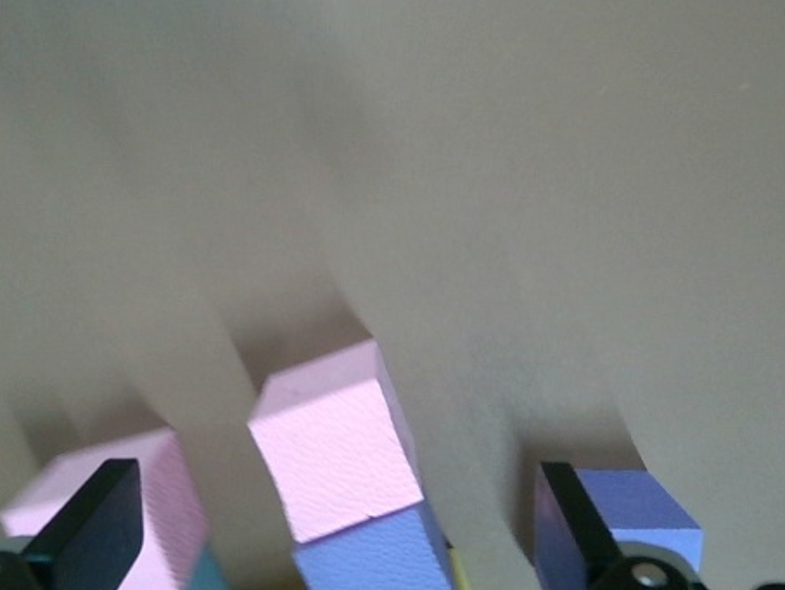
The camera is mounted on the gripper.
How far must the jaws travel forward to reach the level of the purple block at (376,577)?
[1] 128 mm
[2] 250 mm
[1]

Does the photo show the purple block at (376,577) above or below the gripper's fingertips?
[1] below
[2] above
[1]

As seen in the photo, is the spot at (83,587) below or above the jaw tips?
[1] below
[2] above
[1]

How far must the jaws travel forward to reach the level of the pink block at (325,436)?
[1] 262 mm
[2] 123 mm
[2]

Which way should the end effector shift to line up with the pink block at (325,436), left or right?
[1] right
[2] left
[2]

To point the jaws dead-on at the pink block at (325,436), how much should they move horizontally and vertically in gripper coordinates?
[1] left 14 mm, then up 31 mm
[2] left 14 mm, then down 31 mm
[2]

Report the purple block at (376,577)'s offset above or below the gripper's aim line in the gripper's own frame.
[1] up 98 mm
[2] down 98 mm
[2]

